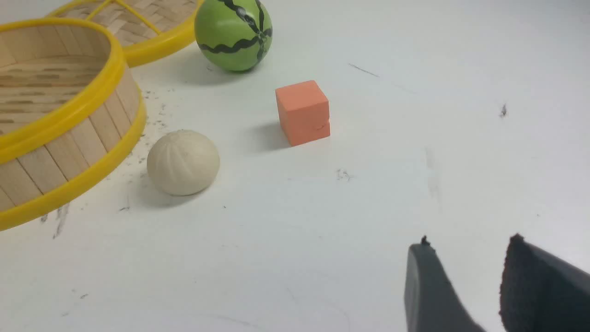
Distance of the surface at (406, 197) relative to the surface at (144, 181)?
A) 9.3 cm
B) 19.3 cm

B)

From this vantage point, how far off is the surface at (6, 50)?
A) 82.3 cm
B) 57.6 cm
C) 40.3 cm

C)

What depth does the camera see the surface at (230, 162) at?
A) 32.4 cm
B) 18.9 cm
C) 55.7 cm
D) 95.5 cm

A)

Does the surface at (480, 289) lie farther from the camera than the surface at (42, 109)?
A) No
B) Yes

A)

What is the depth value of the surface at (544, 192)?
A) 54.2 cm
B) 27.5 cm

B)

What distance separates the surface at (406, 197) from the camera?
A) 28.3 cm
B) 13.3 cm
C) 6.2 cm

A)

